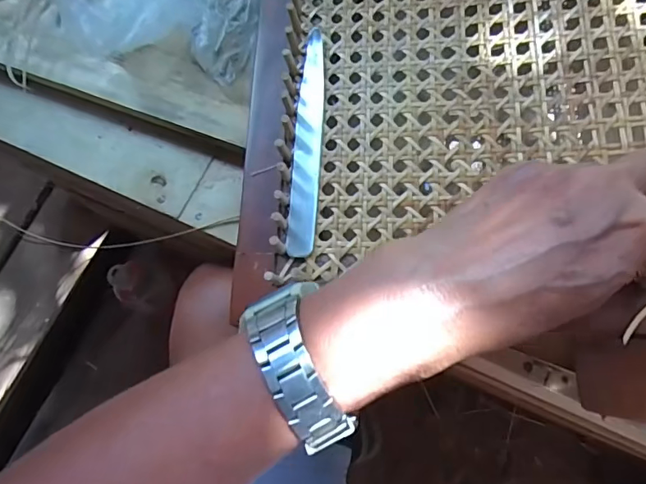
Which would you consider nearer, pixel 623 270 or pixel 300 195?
pixel 623 270

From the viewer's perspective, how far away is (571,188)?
181 millimetres

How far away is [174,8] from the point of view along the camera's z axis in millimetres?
341

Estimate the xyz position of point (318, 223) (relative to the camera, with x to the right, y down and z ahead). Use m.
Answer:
(-0.002, -0.011, 0.275)

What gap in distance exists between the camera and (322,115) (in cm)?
29.6

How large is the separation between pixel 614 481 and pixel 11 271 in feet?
3.727

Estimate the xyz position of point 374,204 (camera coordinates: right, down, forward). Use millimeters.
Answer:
(31, -22, 274)

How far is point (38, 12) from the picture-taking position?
1.227ft

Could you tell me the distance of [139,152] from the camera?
0.370m

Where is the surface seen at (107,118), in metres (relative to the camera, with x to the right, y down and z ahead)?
(-0.168, -0.097, 0.376)

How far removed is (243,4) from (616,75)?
0.841 ft

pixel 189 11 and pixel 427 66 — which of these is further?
pixel 189 11

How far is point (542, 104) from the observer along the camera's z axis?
0.270 metres

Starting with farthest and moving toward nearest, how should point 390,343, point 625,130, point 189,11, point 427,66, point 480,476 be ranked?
1. point 480,476
2. point 189,11
3. point 427,66
4. point 625,130
5. point 390,343

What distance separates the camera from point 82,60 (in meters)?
0.372

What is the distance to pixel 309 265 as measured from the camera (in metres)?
0.271

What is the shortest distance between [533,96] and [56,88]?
1.156 ft

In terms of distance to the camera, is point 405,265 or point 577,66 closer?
point 405,265

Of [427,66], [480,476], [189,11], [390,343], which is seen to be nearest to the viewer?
[390,343]

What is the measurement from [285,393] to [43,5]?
0.371 meters

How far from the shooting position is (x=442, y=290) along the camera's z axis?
0.551 feet

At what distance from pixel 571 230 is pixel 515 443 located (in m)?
0.733

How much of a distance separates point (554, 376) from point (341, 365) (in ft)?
0.670
